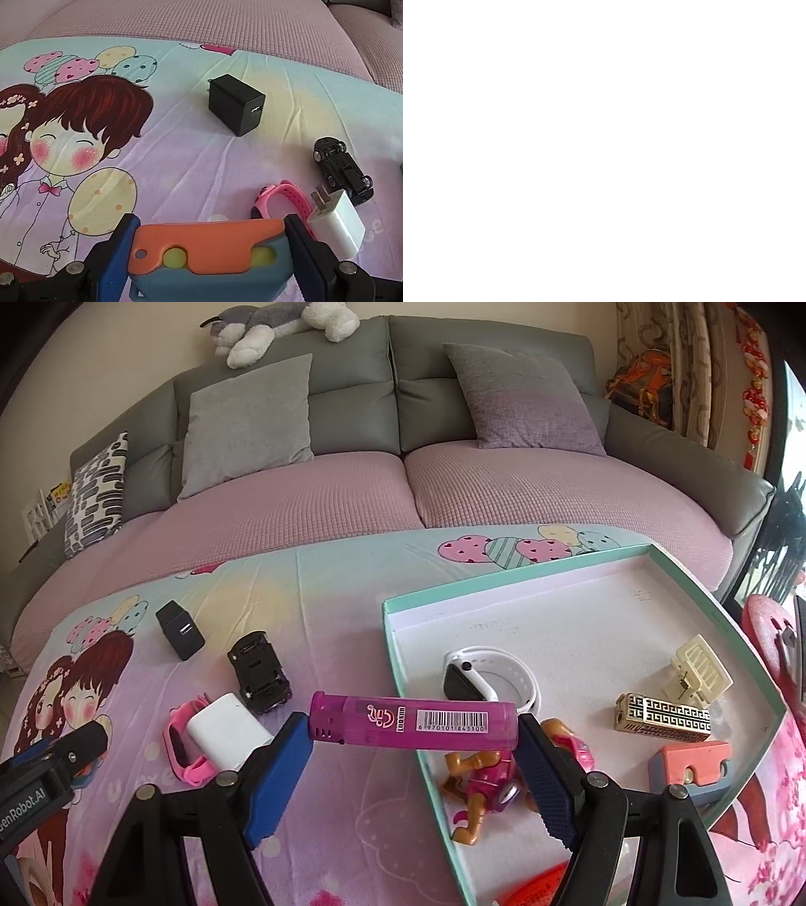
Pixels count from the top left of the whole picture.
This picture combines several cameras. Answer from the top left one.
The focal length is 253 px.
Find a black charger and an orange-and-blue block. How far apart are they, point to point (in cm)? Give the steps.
Black charger: at (236, 111), depth ≈ 23.3 cm
Orange-and-blue block: at (207, 262), depth ≈ 9.4 cm
Difference in the image plane ≈ 8.7 cm
Depth difference = 23.3 − 9.4 = 13.9 cm
Total distance = √(difference in the image plane² + depth difference²) = √(8.7² + 13.9²) = 16.4 cm
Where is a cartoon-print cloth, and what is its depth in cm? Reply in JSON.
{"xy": [168, 166], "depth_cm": 22.2}
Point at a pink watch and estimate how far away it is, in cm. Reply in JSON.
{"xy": [282, 194], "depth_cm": 21.3}
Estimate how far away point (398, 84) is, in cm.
39.3
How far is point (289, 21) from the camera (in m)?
0.45
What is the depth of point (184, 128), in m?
0.25
